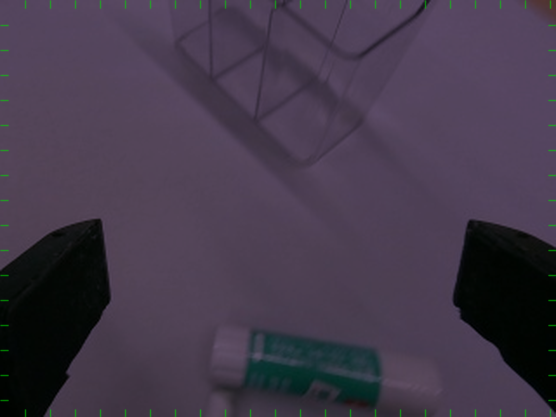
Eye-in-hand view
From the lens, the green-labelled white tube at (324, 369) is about sixteen centimetres away.
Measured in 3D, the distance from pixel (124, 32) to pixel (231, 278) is eighteen centimetres.
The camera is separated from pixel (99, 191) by twenty centimetres.
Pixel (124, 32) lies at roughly twenty-five centimetres from the camera.
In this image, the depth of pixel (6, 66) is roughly twenty-two centimetres.
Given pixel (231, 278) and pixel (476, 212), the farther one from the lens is pixel (476, 212).
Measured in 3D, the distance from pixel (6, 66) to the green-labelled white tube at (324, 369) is twenty-five centimetres.
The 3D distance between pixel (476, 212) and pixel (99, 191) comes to twenty-two centimetres.
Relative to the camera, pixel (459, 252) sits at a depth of twenty-two centimetres.
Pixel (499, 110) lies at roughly twenty-seven centimetres from the camera.
